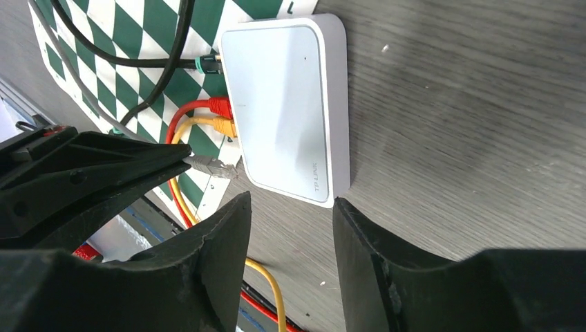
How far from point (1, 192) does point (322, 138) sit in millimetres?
162

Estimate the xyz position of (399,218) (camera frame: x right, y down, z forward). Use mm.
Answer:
(63, 31, 179)

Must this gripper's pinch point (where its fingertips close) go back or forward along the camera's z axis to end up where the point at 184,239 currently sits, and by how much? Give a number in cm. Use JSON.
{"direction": "back", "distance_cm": 6.1}

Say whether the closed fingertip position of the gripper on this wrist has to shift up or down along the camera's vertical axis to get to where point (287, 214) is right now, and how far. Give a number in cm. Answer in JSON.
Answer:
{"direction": "down", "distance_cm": 2.2}

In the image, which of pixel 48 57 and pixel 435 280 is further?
pixel 48 57

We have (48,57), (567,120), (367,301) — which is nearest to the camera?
(367,301)

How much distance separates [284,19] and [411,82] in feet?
0.215

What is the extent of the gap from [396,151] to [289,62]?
0.239 ft

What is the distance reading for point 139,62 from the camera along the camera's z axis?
24.7cm

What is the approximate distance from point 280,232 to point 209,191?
0.088 m

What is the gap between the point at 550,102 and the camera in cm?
11.3

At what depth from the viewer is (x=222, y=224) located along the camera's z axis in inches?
3.93

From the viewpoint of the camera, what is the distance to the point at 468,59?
0.122 meters

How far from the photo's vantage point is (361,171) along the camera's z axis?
180mm

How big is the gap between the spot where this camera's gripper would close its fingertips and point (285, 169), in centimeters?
3.8

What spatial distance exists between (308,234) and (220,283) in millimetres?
151

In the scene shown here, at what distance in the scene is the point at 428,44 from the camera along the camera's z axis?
0.129 metres

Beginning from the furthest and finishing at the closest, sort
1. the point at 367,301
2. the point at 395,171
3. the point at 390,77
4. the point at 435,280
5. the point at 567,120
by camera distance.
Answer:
the point at 395,171
the point at 390,77
the point at 567,120
the point at 367,301
the point at 435,280

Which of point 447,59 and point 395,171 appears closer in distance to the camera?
point 447,59

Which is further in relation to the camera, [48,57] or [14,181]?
[48,57]

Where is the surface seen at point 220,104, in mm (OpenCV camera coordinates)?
(-54, -45, 216)

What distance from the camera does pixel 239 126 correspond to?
19.3 centimetres

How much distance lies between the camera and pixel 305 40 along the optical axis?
132mm

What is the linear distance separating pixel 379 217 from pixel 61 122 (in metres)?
0.562

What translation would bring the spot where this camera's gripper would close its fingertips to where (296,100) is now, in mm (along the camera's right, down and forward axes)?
(4, -51, 3)

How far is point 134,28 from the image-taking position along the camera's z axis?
0.251 meters

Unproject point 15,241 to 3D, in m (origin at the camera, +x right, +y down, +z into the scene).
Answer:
(-0.150, 0.040, 0.159)
